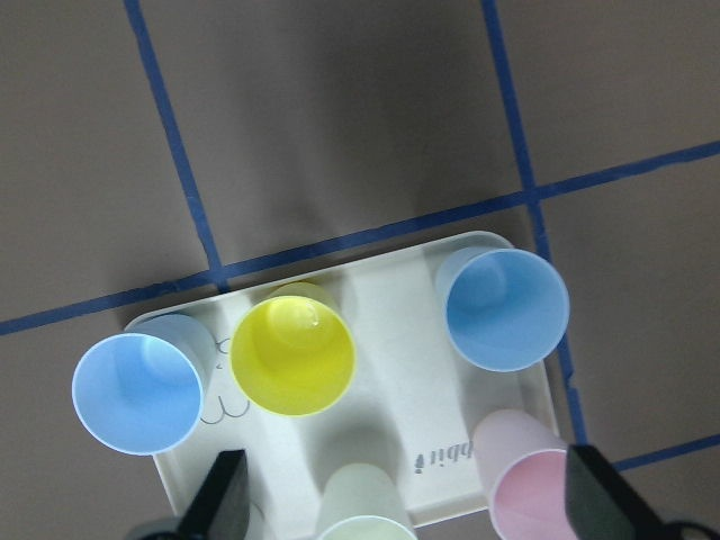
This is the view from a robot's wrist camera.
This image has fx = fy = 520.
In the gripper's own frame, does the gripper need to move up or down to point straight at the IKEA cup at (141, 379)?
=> down
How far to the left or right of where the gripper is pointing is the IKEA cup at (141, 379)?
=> left 16.1 cm
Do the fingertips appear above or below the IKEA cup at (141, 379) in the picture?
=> below
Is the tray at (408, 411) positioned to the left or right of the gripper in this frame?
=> right
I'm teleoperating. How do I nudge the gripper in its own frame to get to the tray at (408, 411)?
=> right 2.2 cm, then down 7.1 cm, then forward 22.4 cm
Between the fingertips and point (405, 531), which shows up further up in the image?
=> the fingertips
